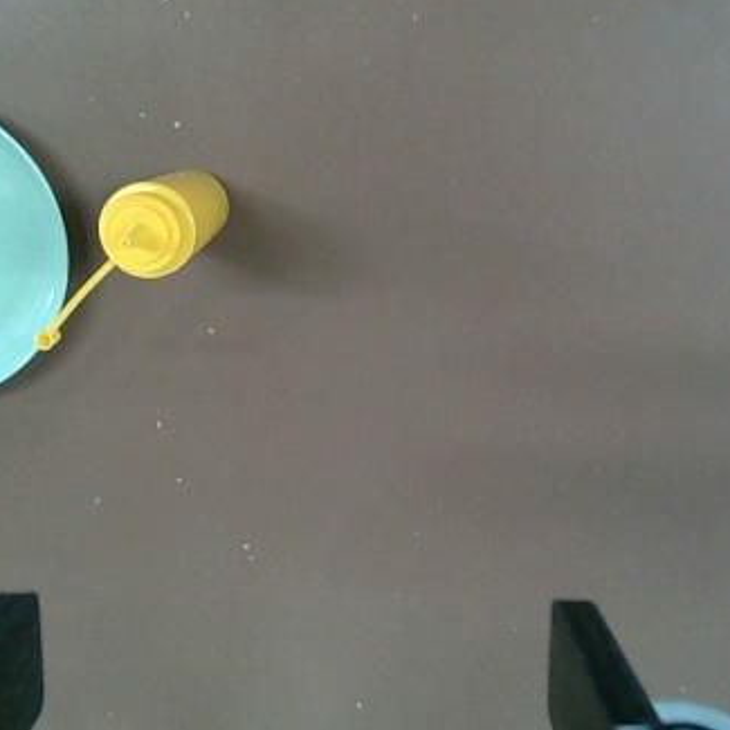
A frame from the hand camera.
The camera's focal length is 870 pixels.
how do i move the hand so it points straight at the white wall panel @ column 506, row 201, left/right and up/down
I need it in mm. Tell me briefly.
I can't tell, because I don't see any white wall panel.
